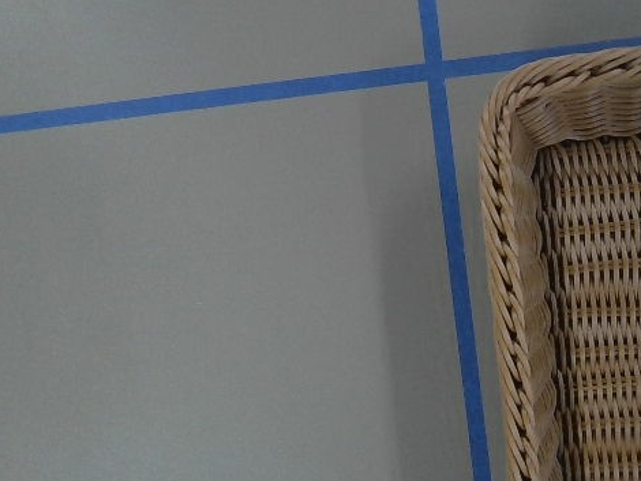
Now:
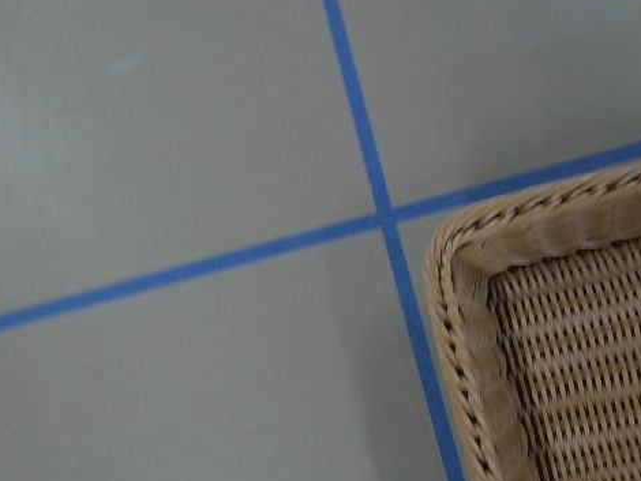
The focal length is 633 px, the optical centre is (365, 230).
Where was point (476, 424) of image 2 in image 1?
[511, 292]
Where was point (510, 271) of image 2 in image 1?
[563, 145]
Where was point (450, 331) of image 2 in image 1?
[499, 193]
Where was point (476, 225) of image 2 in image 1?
[545, 81]
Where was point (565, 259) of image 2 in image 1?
[624, 140]
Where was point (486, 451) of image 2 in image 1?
[516, 321]
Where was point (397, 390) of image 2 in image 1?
[420, 254]
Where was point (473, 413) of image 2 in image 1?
[510, 281]
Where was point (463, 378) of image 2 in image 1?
[504, 243]
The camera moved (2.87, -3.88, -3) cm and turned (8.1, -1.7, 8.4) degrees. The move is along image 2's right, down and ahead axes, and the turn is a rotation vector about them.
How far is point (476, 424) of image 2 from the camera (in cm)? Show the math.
Match in image 1: (511, 292)
Lens distortion: small
Corrected for the turn = (511, 292) rotated by (-8.1, 1.7, -8.4) degrees = (549, 360)
Shift in x = 549 − 476 = 73 px
Pixels from centre = 549 − 365 = 184 px
Depth = (focal length × move right − pixels from centre × move ahead) ÷ shift = (633 × 2.87 − 184 × (-3)) ÷ 73 = (1816.71 − (-552)) ÷ 73 = 2368.71 ÷ 73 = 32.4 cm
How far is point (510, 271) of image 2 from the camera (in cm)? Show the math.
Match in image 1: (563, 145)
Lens distortion: small
Corrected for the turn = (563, 145) rotated by (-8.1, 1.7, -8.4) degrees = (573, 205)
Shift in y = 205 − 271 = -66 px
Pixels from centre = 205 − 230 = -25 px
Depth = (focal length × move down − pixels from centre × move ahead) ÷ shift = (633 × (-3.88) − (-25) × (-3)) ÷ (-66) = (-2456.04 − 75) ÷ (-66) = -2531.04 ÷ (-66) = 38.3 cm
